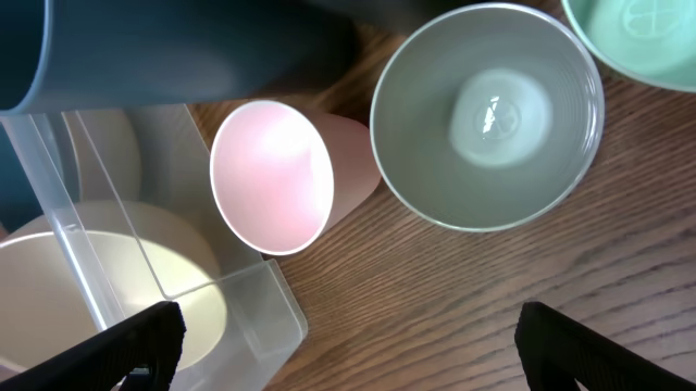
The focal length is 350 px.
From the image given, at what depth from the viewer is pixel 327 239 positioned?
0.860 feet

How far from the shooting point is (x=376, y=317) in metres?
0.254

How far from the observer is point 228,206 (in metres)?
0.188

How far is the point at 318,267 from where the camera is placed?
0.891 feet

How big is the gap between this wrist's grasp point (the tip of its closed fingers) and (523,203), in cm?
8.3

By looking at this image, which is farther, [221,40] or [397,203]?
[397,203]

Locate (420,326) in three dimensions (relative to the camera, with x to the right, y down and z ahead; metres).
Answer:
(0.051, 0.090, 0.239)

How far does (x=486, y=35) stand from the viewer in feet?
0.451

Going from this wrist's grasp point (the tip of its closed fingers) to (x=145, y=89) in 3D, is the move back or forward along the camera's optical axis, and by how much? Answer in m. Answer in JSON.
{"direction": "forward", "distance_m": 0.024}

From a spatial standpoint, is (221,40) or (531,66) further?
(531,66)

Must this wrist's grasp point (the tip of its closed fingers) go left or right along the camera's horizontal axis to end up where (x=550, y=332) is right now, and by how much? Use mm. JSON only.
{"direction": "right", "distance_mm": 47}

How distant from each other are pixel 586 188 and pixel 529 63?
7.1 centimetres

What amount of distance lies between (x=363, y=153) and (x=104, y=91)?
120mm

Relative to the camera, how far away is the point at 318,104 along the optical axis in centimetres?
24.4

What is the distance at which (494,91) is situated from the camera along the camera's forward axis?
18.8 centimetres

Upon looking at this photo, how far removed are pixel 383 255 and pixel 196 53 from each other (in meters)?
0.170

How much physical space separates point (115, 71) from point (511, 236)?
198 millimetres

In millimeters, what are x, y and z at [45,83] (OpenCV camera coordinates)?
(-80, -30, 93)

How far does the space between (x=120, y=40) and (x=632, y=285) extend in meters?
0.239

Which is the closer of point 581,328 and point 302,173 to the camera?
point 581,328

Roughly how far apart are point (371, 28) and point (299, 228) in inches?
5.09

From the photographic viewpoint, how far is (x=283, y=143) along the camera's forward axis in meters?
0.208

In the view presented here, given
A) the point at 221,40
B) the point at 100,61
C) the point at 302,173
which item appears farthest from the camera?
the point at 302,173

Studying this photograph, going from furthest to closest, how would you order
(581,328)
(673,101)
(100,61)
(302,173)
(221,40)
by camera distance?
1. (302,173)
2. (673,101)
3. (221,40)
4. (100,61)
5. (581,328)

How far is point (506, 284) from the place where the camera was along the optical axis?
0.675ft

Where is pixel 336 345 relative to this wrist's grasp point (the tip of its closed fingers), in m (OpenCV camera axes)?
(-0.006, 0.085, 0.183)

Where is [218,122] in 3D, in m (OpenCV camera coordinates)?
(-0.106, -0.060, 0.294)
